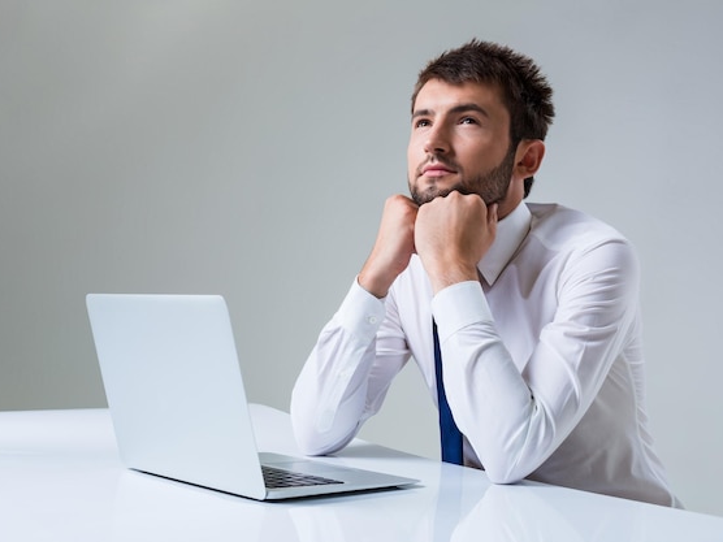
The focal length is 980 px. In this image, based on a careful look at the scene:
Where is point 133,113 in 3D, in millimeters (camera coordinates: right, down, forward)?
(-976, -673, 4204)

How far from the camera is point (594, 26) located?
156 inches

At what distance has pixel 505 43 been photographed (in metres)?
4.05

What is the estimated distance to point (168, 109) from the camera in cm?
422

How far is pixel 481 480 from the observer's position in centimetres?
140

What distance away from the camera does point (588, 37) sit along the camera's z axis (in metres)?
3.97

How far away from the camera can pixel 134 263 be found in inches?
164

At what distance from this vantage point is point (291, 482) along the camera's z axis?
4.10 ft

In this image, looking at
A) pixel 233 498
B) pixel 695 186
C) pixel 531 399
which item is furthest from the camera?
pixel 695 186

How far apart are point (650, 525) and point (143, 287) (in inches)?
131

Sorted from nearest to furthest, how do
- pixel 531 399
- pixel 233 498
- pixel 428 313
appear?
1. pixel 233 498
2. pixel 531 399
3. pixel 428 313

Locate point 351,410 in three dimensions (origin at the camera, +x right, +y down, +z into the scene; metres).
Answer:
(-0.02, 0.25, 1.74)

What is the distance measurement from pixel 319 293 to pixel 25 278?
1.23 m

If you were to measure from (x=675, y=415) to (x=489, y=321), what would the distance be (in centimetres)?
255

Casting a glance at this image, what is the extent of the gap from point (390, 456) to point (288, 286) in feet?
8.70

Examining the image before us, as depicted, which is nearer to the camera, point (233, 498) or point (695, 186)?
point (233, 498)

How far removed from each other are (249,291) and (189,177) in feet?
1.81

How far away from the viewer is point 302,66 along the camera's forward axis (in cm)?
424

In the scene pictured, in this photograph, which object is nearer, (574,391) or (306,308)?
(574,391)

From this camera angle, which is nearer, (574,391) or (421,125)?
(574,391)

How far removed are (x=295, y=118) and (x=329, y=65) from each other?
274mm

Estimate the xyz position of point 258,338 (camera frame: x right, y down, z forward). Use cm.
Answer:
(-44, 29, 423)

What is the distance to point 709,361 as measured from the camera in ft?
12.3
